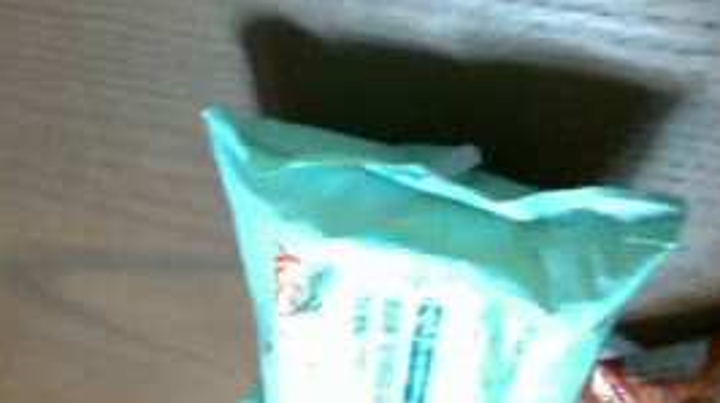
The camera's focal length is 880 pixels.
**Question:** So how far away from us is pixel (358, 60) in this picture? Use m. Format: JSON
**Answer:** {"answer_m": 0.159}

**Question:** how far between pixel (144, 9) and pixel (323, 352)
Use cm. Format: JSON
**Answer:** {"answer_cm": 7.6}

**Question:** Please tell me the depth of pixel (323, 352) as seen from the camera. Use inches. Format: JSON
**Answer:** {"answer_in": 7.2}

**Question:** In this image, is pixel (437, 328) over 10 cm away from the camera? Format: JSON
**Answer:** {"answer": true}

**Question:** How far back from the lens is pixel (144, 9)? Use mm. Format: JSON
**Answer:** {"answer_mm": 163}

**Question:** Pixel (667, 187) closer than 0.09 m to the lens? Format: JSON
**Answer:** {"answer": false}

